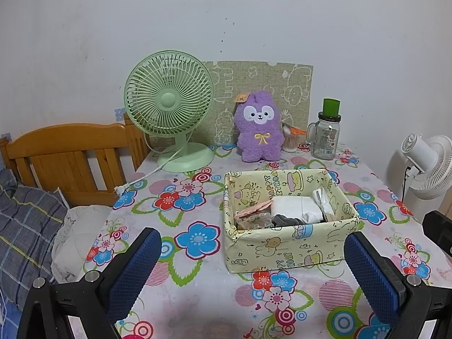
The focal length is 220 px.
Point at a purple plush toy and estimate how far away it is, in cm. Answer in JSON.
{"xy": [260, 131], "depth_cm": 62.1}
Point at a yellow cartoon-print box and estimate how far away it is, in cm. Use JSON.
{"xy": [285, 249], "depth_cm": 28.8}
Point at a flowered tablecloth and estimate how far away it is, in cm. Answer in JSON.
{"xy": [213, 310], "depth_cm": 25.4}
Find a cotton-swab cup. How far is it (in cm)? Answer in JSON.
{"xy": [294, 138], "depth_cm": 68.7}
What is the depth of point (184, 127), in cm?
51.5
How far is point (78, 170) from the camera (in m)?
0.699
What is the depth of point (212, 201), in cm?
47.7
